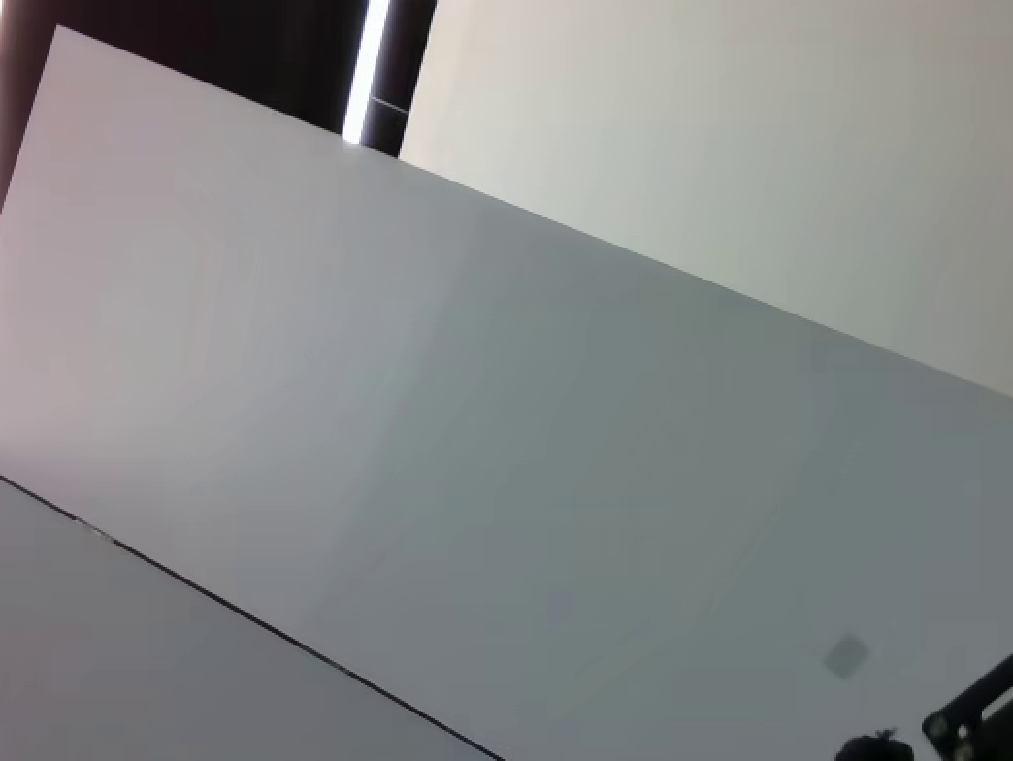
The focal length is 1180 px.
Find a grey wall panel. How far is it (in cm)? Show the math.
Location: (509, 426)
Opposite edges: (449, 727), (632, 255)
Apparent size = sqrt((632 - 449)^2 + (727 - 255)^2) = 506 px
Actual size: about 35.3 cm
Distance from the camera = focal length * actual size / apparent size = 1180 * 35.3 / 506 = 82.3 cm
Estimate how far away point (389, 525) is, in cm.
84.1
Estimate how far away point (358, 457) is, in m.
0.842
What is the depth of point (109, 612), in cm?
84.8
